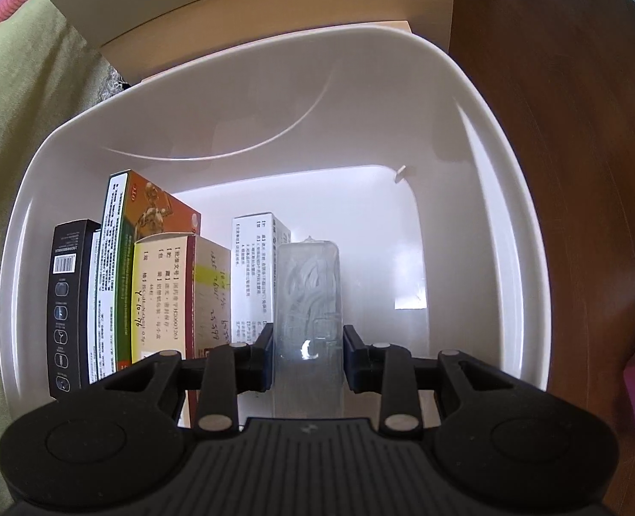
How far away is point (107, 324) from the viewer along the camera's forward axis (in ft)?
0.45

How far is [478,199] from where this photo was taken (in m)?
0.10

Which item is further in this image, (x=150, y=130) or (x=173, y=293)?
(x=150, y=130)

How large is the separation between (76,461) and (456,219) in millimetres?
152

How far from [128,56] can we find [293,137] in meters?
0.27

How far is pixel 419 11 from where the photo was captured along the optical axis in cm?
23.2

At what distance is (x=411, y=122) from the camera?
0.497ft

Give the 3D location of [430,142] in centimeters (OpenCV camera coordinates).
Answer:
(5.7, -5.8, 14.6)

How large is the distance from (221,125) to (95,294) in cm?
12.3

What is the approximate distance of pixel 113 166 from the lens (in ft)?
0.63

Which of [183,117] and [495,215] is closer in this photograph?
[495,215]

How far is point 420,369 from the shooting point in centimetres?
8.7

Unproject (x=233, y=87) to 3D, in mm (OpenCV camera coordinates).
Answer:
(-44, -90, 148)

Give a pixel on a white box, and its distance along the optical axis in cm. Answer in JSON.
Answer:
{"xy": [253, 270], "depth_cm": 17.7}

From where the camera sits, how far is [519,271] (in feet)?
0.29

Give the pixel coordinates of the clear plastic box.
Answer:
(306, 296)

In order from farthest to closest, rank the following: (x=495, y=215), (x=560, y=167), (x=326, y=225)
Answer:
(x=560, y=167)
(x=326, y=225)
(x=495, y=215)

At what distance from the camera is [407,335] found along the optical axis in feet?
0.62

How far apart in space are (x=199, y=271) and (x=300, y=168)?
4.28 inches
